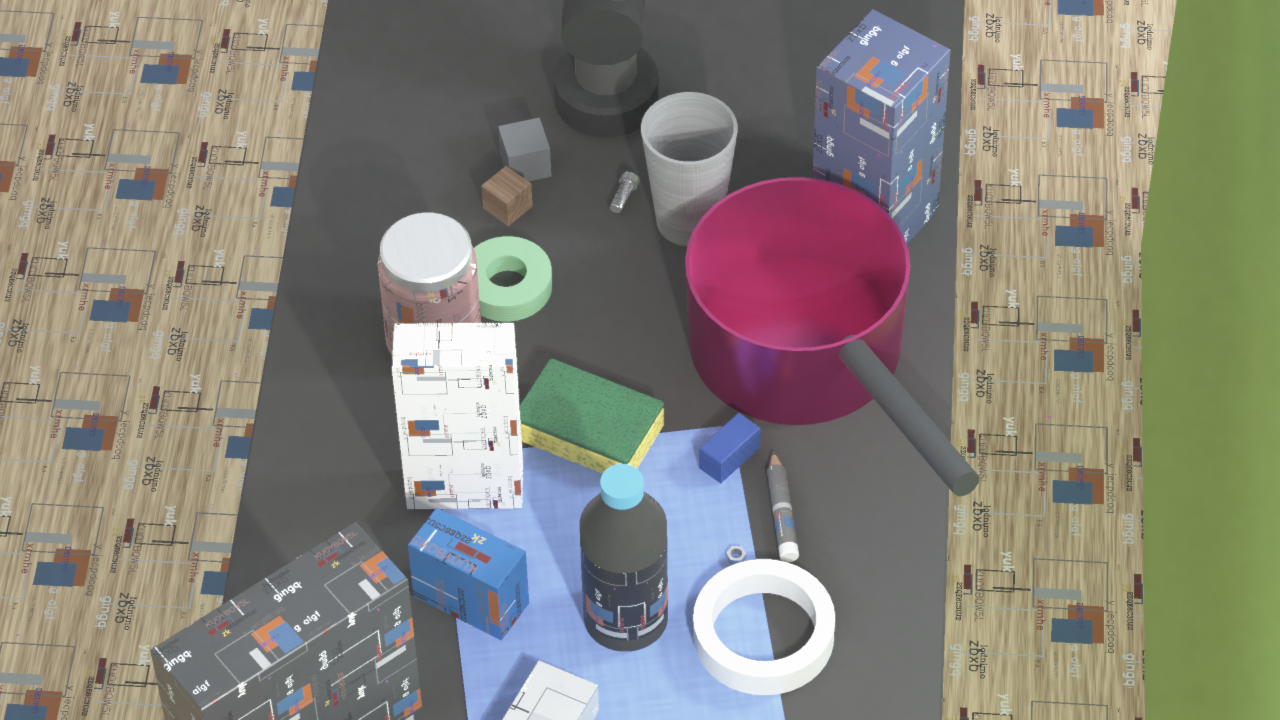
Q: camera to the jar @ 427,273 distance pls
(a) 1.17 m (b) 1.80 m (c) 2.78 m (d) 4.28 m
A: (c)
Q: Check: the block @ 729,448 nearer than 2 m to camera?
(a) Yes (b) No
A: (b)
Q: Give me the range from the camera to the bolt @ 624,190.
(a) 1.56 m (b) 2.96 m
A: (b)
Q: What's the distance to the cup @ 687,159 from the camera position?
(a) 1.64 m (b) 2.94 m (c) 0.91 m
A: (b)
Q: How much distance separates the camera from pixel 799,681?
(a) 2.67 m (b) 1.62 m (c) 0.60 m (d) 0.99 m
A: (a)
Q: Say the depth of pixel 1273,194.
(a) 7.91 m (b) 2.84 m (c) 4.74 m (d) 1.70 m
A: (b)
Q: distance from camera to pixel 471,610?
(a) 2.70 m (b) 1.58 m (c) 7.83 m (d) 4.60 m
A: (a)
